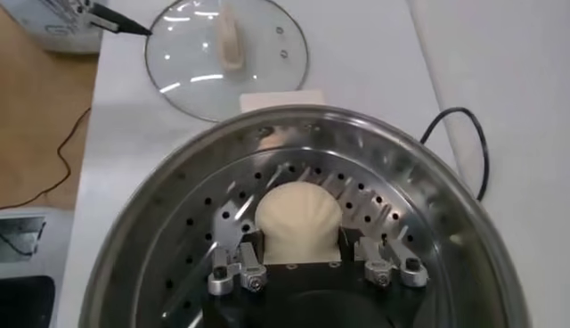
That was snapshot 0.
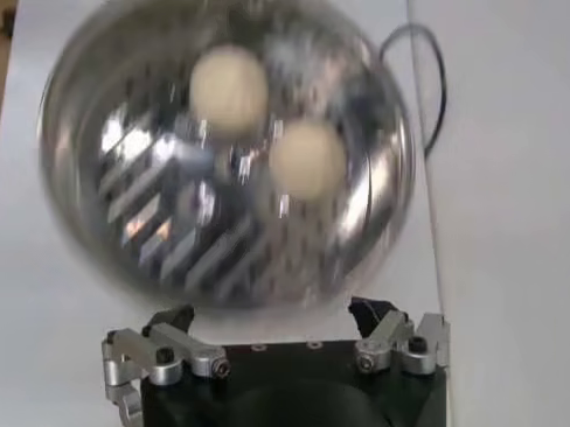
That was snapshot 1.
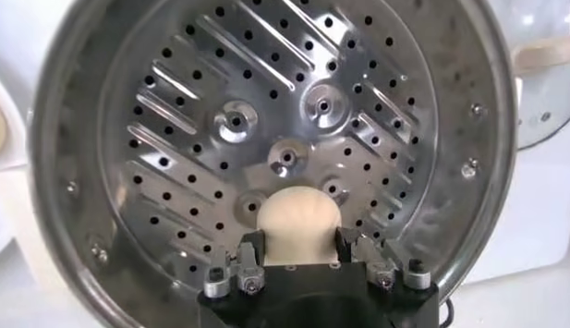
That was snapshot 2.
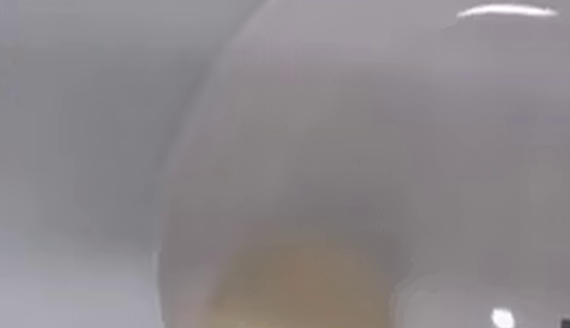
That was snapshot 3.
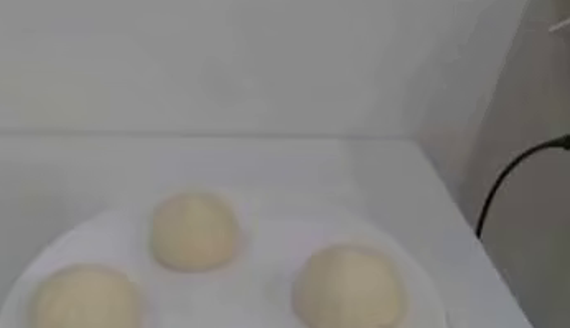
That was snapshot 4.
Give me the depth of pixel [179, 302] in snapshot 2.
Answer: 23.4 centimeters
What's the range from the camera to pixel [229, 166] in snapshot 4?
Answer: 63.4 centimeters
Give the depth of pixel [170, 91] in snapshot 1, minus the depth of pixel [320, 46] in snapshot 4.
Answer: -29.4 centimeters
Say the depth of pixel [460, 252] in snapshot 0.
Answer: 24.9 centimeters
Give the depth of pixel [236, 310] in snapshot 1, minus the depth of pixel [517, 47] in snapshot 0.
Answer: -27.1 centimeters
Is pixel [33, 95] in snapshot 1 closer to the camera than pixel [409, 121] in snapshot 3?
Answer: No
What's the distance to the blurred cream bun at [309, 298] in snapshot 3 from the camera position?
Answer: 33.2 centimeters
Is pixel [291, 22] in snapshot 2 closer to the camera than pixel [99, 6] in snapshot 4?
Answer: Yes
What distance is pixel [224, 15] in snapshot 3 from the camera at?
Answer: 34.6 centimeters
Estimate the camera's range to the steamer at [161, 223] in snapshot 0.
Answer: 25.7 centimeters
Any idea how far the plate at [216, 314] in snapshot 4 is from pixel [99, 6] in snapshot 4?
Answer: 39.7 centimeters
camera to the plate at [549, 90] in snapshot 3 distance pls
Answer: 32.5 centimeters
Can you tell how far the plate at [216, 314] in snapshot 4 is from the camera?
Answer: 40.3 centimeters
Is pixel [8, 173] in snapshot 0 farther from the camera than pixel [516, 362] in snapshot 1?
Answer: Yes
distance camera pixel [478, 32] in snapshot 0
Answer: 59.5 centimeters
